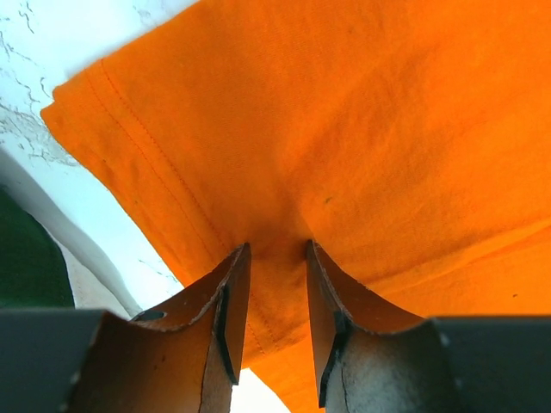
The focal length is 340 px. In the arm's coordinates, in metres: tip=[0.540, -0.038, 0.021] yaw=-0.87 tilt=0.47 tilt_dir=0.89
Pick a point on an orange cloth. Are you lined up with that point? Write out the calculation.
Orange cloth: pixel (377, 128)
Where the gripper would land: (276, 249)
Offset right in the picture ≈ 0.038 m
Offset up in the picture ≈ 0.053 m
Picture right, in the arm's axes = (cos(yaw), sin(yaw)) = (cos(-0.87), sin(-0.87)) = (0.645, -0.764)
Picture up, in the arm's axes = (-sin(yaw), cos(yaw)) = (0.764, 0.645)
Move = offset right × picture right + offset up × picture up = 0.038 × (0.645, -0.764) + 0.053 × (0.764, 0.645) = (0.065, 0.005) m
New position = tip + move = (0.540, -0.038) + (0.065, 0.005) = (0.605, -0.033) m
Length of the move = √(0.065² + 0.005²) = 0.065 m
Lined up (within 0.02 m)? 0.065 ≥ 0.02, so no
